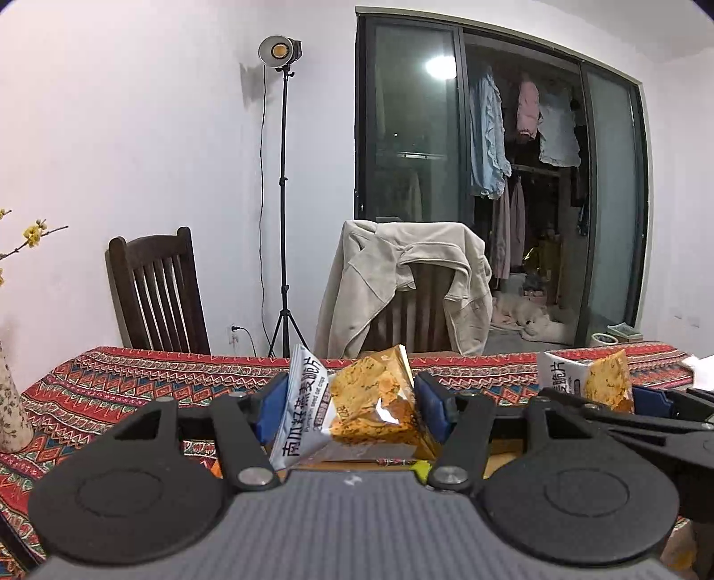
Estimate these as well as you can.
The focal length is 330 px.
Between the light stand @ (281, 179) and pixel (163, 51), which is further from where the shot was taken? light stand @ (281, 179)
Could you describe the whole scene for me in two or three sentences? A black gripper is holding a shiny printed packet above a table covered with a red patterned cloth. Behind the table are wooden chairs, one with a pale jacket draped over it, and a lamp on a tall black tripod. Further back, dark-framed glass sliding doors open onto a space with clothes hanging up.
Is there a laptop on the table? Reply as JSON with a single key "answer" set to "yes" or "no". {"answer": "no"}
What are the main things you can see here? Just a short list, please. Snack packet, gripper, patterned tablecloth, chairs, jacket, lamp on a stand, hanging clothes
